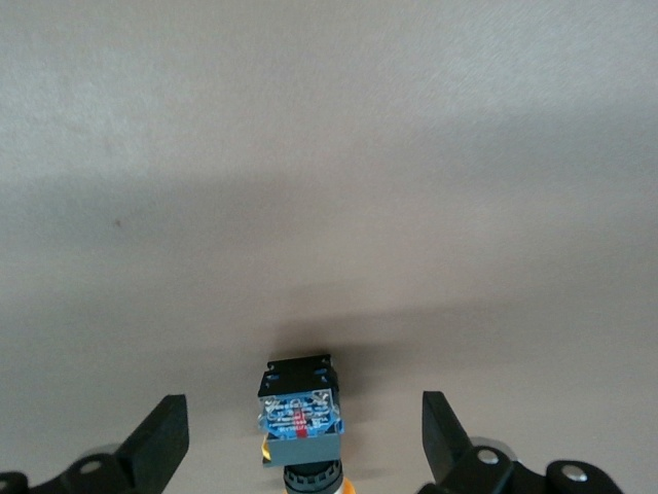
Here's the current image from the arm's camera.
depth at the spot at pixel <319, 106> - 16 cm
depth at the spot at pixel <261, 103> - 16 cm
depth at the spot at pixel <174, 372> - 20 cm
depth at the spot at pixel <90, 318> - 19 cm
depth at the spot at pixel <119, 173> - 17 cm
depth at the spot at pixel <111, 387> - 20 cm
